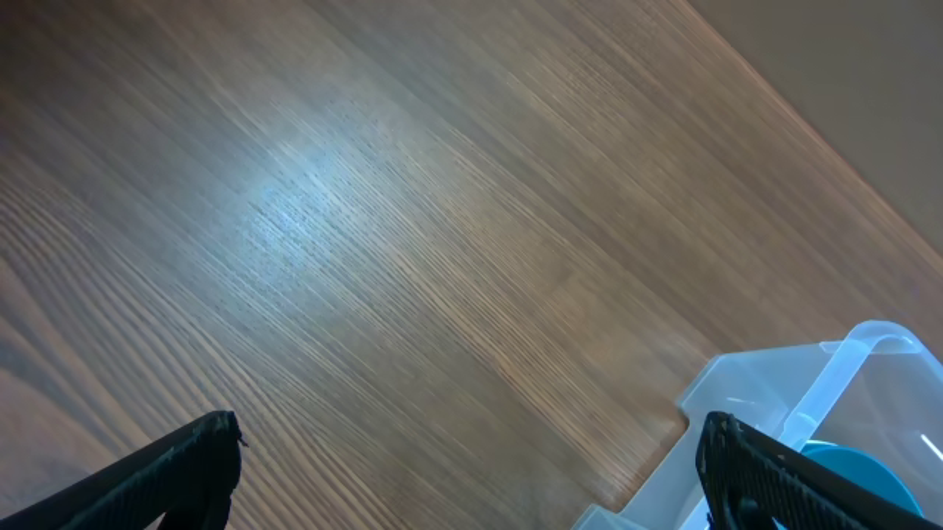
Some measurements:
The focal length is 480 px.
The fingertips would come level with the container @ (771,390) after a forward move of 21 cm.
